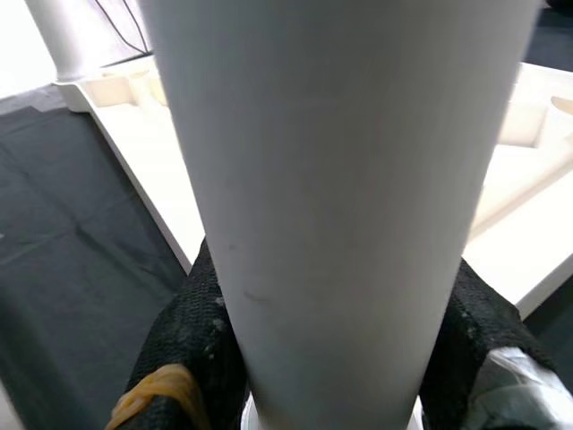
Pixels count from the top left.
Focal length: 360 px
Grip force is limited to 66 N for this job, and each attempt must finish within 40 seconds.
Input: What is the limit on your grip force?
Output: 66 N
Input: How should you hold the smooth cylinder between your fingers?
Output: Grip it firmly and evenly on both sides so it doesn't slip or twist.
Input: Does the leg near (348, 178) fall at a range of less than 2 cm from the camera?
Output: No.
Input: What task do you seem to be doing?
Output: Apparently assembling a white piece of furniture
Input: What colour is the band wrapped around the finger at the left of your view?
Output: Orange
